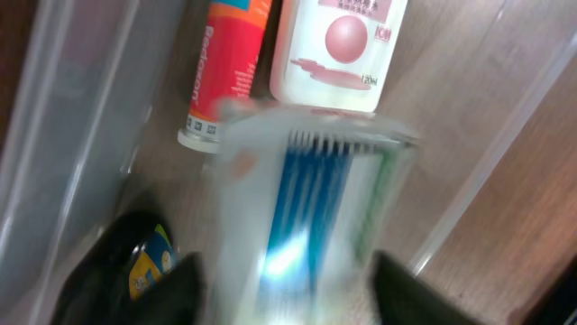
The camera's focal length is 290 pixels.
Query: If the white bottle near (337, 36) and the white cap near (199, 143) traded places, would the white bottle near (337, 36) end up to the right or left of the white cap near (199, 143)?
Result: Left
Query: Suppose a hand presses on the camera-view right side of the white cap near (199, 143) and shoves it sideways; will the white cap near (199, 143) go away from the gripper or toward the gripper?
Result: Away from the gripper
